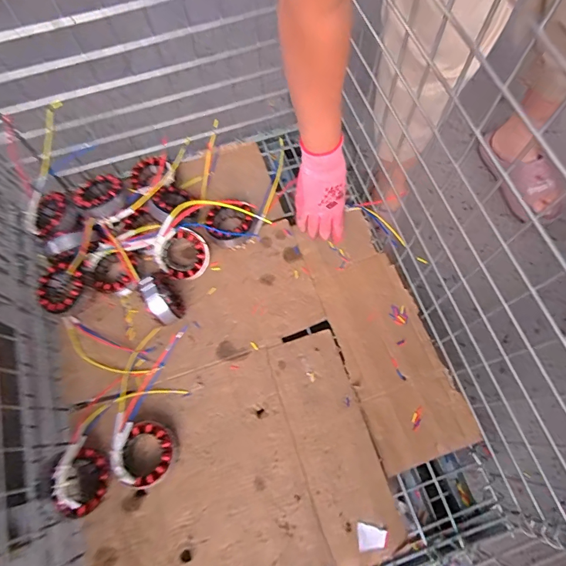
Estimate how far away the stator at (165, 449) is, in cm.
56.2
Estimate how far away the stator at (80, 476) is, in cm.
51.6
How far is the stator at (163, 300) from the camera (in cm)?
61.9
